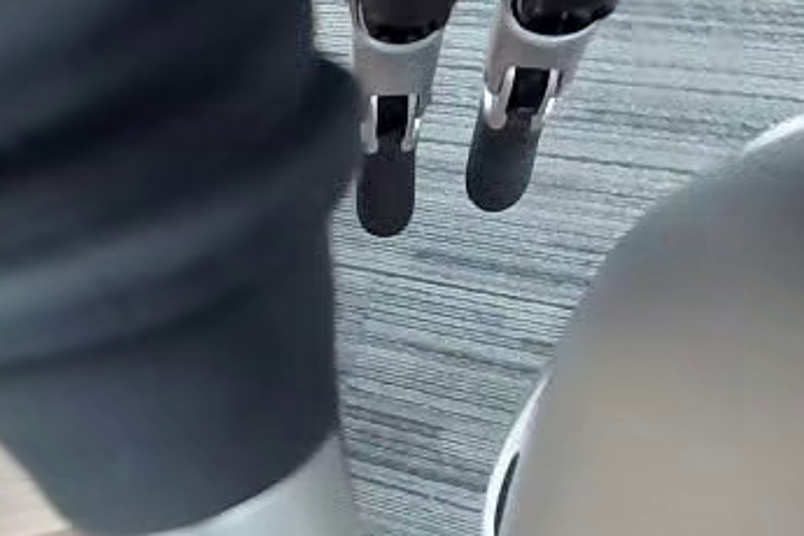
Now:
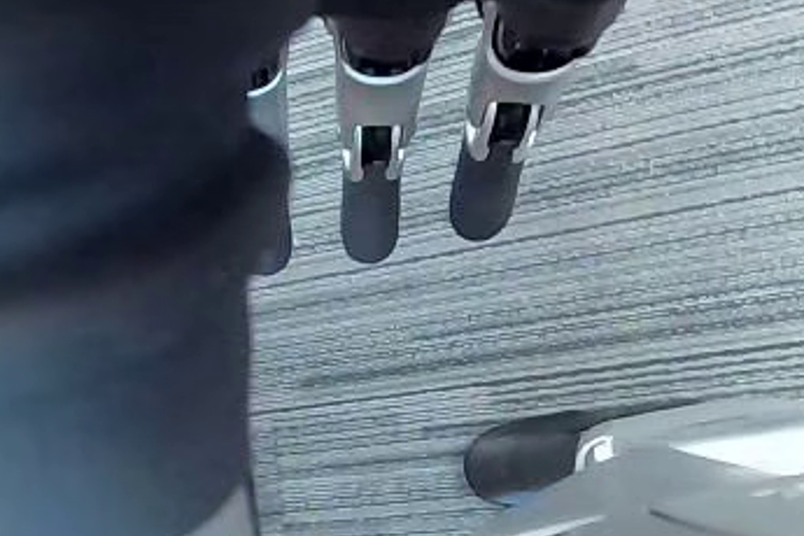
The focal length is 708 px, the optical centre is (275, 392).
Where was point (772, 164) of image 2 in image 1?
out of view
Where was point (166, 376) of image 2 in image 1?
on the gripper
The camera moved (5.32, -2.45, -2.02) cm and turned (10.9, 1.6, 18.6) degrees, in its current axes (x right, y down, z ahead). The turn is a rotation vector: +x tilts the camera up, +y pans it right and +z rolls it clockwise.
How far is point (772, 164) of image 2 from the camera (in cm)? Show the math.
In image 1: out of view, so can't triangulate
Depth by eye ≈ 54.3 cm
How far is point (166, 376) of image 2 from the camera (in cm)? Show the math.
In image 1: it moves with the camera, so can't triangulate
Depth by eye ≈ 5.8 cm
